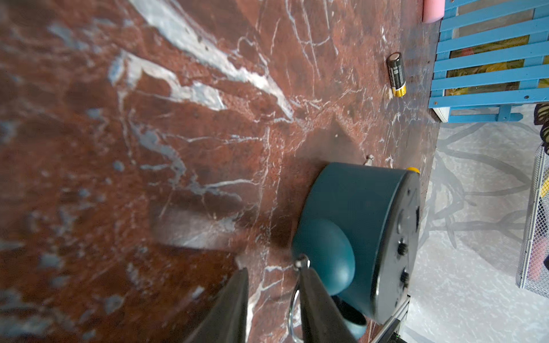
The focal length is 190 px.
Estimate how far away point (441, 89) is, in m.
0.423
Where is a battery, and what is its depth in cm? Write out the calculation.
Location: (395, 66)
Endpoints: (393, 53), (400, 96)
Apparent size = sqrt((400 - 393)**2 + (96 - 53)**2) = 44 px
Real size ~ 5.0 cm
Depth = focal length * real size / apparent size = 190 * 5.0 / 44 = 21.6 cm
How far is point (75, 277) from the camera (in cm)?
5.5
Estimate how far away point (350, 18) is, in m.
0.145
